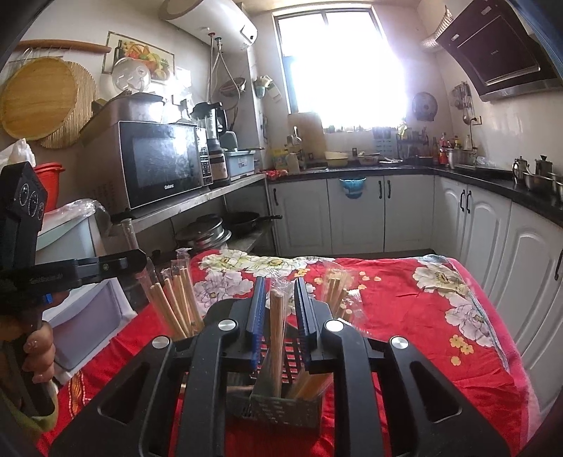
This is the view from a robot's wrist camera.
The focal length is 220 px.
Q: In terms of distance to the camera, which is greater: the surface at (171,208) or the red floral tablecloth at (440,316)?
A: The surface at (171,208).
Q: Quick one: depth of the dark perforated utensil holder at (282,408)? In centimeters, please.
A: Approx. 14.8 centimeters.
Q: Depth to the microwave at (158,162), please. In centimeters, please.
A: Approx. 58.8 centimeters.
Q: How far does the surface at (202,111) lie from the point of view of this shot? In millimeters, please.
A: Approx. 902 millimeters.
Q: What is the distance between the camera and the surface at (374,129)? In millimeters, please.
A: Approx. 1708 millimeters.
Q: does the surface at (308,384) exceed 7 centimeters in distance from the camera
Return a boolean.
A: True
